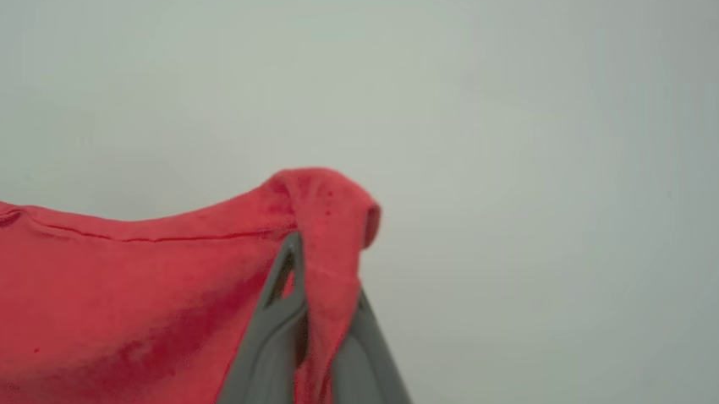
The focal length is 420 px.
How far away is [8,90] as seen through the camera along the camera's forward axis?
522 mm

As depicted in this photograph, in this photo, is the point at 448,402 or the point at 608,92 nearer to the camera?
the point at 608,92

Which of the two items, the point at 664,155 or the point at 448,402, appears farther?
the point at 448,402

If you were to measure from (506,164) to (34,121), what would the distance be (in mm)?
613

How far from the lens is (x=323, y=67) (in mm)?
442

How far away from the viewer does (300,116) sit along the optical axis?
459 millimetres

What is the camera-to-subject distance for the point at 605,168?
418 millimetres

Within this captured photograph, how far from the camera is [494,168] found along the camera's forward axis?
436 millimetres

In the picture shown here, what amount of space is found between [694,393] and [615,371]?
3.18 inches

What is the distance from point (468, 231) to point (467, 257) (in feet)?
0.10

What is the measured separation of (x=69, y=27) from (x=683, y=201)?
0.71 metres

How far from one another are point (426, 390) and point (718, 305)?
1.020 ft

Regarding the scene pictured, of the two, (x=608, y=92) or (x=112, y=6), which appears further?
(x=112, y=6)

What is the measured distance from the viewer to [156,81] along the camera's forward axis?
0.48m

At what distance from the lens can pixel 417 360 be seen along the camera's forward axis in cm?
50.7

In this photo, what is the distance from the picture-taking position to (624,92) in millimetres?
399

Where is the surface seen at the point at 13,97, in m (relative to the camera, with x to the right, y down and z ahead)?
(-0.486, -0.150, 0.522)

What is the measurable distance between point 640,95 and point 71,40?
2.078 ft

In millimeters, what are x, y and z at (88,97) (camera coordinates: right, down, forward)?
(-354, -139, 502)

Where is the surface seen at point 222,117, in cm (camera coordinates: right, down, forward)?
(-16.2, -10.1, 47.6)

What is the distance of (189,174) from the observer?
50.2 cm
